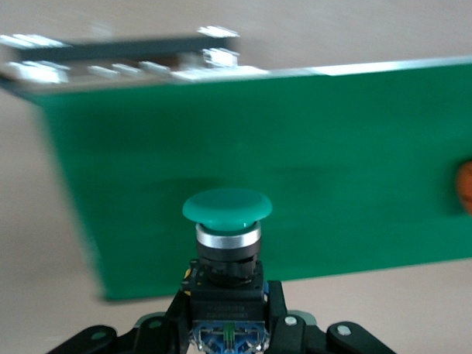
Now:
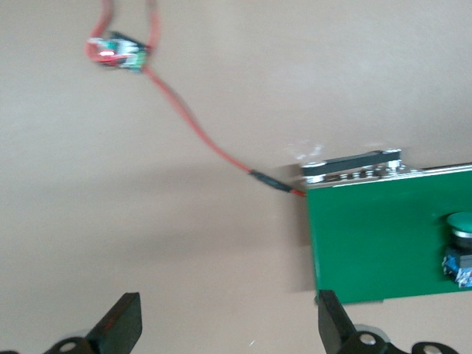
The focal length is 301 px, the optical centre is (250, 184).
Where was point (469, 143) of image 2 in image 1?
[359, 39]
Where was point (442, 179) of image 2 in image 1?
[285, 86]
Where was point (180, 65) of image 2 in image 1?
out of view
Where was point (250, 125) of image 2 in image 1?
out of view
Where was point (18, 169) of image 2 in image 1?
out of view
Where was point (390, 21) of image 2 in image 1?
out of view
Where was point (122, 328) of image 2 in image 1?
on the gripper
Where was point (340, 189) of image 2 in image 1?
[90, 99]
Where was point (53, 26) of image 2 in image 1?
out of view
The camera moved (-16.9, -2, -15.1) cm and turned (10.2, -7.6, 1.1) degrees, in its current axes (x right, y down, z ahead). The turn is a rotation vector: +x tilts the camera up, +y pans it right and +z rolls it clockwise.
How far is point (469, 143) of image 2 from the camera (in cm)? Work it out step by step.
Same point in image 1: (359, 39)
Lens distortion: small
Corrected for the turn = (359, 39) rotated by (-10.2, 7.6, -1.1) degrees = (395, 92)
Disparity in x = 395 − 469 = -74 px
Pixels from centre = 395 − 250 = 145 px
Depth = (focal length × move right − pixels from centre × move ahead) / disparity = (301 × (-16.9) − 145 × (-15.1)) / (-74) = (-5086.9 − (-2189.5)) / (-74) = -2897.4 / (-74) = 39.2 cm
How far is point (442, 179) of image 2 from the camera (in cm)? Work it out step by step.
Same point in image 1: (285, 86)
Lens distortion: small
Corrected for the turn = (285, 86) rotated by (-10.2, 7.6, -1.1) degrees = (323, 140)
Disparity in x = 323 − 442 = -119 px
Pixels from centre = 323 − 250 = 73 px
Depth = (focal length × move right − pixels from centre × move ahead) / disparity = (301 × (-16.9) − 73 × (-15.1)) / (-119) = (-5086.9 − (-1102.3)) / (-119) = -3984.6 / (-119) = 33.5 cm
